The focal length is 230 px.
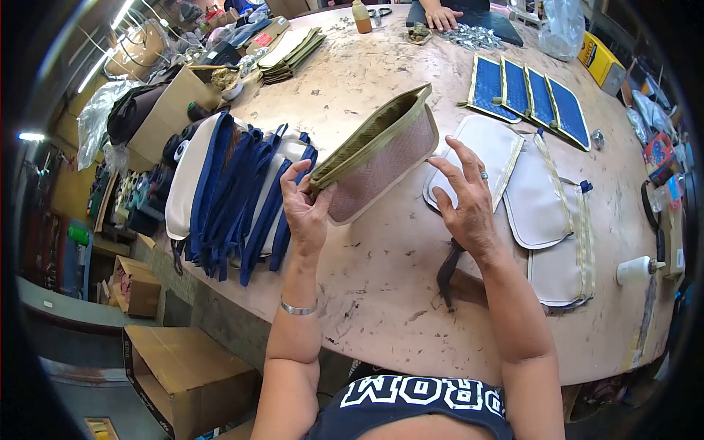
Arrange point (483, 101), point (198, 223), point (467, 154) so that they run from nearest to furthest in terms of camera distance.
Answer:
point (467, 154) → point (198, 223) → point (483, 101)

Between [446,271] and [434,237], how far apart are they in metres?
0.058

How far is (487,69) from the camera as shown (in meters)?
0.381

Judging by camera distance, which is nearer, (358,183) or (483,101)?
(358,183)

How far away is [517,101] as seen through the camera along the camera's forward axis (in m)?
0.334

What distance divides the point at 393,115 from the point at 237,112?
512 millimetres

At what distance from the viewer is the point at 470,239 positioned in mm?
231

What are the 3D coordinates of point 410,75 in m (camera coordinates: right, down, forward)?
(0.125, -0.342, 0.432)

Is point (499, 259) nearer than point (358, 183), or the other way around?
point (499, 259)

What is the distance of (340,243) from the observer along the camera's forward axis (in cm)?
35.8

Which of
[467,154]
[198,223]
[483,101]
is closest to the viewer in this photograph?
[467,154]

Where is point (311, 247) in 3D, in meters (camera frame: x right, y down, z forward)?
(-0.057, 0.031, 0.278)

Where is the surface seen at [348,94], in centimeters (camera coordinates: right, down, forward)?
(-1.8, -29.4, 45.5)

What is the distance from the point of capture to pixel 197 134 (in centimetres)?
30.7

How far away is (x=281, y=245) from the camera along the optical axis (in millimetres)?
350

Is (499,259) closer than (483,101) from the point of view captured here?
Yes

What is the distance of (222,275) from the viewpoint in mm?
340

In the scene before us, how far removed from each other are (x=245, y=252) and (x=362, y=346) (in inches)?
9.37

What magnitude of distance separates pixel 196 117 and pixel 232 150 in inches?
16.05

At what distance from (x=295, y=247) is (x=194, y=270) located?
35.1cm

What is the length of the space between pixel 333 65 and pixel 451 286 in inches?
23.38

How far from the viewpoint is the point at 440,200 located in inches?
10.00

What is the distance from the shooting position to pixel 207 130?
30.3 cm
